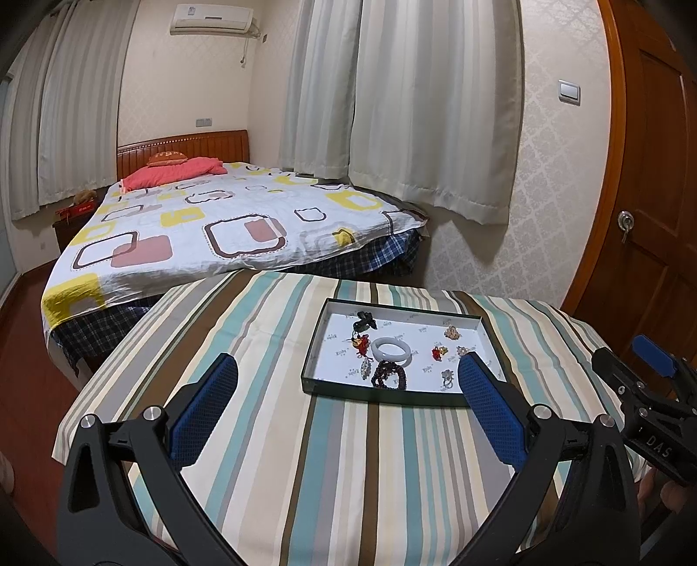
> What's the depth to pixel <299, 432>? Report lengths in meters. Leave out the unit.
0.31
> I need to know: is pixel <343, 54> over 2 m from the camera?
No.
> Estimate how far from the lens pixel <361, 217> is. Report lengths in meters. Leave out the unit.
1.06
